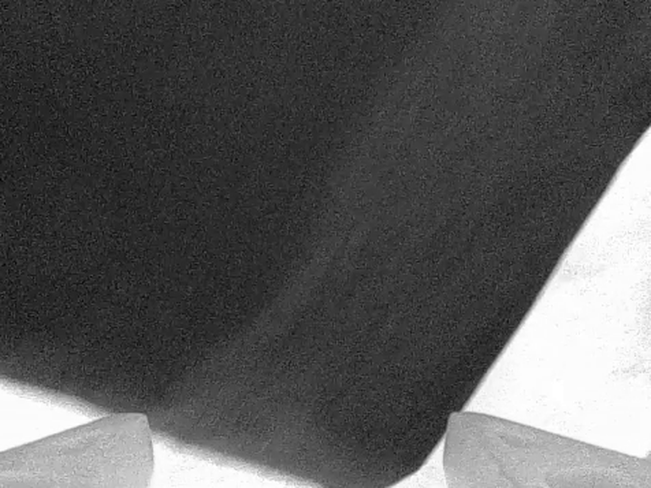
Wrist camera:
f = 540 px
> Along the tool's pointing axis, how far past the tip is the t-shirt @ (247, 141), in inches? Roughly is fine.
4
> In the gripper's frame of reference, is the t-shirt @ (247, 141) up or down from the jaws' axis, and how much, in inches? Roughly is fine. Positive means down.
-1
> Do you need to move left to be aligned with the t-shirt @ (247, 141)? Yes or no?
yes
